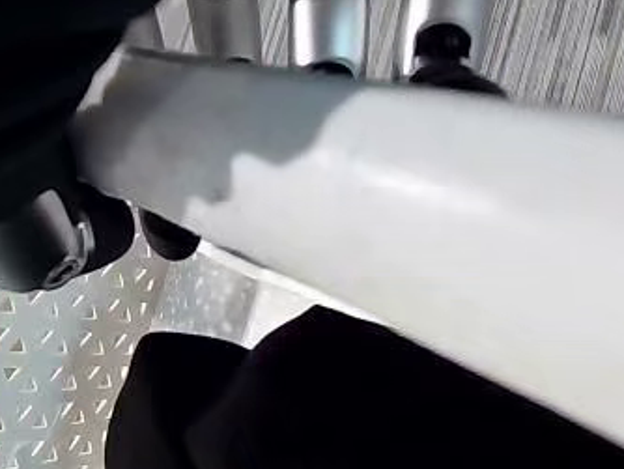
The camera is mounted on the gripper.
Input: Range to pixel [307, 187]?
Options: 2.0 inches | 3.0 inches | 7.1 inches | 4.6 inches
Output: 3.0 inches
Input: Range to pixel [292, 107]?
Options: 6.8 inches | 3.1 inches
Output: 3.1 inches
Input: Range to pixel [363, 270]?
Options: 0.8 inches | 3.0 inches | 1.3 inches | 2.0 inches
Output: 3.0 inches
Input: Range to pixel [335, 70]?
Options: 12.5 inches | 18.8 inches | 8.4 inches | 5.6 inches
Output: 5.6 inches
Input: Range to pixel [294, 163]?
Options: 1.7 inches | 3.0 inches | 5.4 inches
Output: 3.0 inches
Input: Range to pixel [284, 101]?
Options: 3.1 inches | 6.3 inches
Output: 3.1 inches
